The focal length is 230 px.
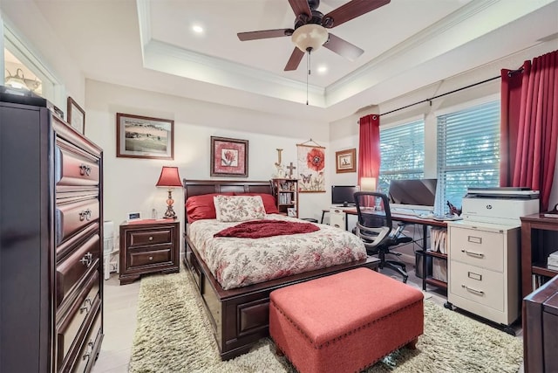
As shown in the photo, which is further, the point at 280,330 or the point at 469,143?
the point at 469,143

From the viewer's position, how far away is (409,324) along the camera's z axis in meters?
1.55

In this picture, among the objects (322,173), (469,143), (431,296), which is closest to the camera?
(431,296)

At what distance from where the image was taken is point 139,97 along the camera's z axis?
3396 mm

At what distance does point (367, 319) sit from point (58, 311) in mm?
1443

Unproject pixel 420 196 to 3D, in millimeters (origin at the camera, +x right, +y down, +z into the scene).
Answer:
(1862, 137, 3066)

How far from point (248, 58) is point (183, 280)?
300 centimetres

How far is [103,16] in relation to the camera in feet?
6.47

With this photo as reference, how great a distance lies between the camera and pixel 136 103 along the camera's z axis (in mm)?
3375

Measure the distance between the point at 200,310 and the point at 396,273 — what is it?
8.20ft

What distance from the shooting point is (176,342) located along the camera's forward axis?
1.73 metres

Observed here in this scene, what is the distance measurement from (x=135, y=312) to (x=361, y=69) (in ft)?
13.2

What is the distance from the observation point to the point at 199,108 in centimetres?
380

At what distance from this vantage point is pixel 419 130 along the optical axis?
354 centimetres

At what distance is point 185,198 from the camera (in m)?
3.58

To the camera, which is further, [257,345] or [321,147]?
[321,147]

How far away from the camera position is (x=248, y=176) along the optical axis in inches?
165

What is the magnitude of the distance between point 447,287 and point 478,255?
461 mm

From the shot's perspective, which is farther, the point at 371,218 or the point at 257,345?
the point at 371,218

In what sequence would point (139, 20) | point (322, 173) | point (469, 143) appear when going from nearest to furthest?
point (139, 20) < point (469, 143) < point (322, 173)

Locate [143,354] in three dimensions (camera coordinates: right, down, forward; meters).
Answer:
(-0.94, 1.16, 1.62)

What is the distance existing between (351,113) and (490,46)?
232 centimetres

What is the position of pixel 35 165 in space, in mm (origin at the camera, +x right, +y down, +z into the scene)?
(-784, -67, 751)
